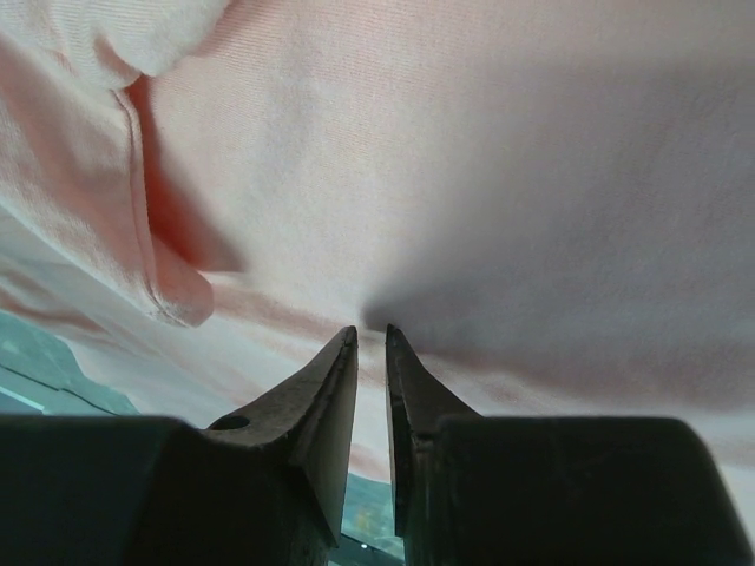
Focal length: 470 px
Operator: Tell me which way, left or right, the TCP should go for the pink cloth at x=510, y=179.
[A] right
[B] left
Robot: [A] right
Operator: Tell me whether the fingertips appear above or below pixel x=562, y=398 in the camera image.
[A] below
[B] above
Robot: [B] above
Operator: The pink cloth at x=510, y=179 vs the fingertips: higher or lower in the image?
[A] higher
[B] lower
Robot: [A] higher
